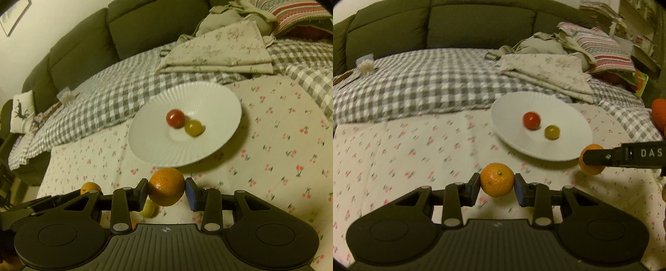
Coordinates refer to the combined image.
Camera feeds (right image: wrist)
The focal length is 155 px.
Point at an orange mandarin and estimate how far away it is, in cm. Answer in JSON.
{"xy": [497, 179], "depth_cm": 14.1}
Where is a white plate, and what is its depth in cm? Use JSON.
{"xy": [516, 146], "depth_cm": 23.1}
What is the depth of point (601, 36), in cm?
49.3
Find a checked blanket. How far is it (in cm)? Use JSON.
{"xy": [427, 83], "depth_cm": 32.2}
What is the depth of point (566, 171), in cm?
24.9
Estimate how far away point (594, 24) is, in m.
0.710
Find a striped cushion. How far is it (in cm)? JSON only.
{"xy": [601, 48], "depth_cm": 46.1}
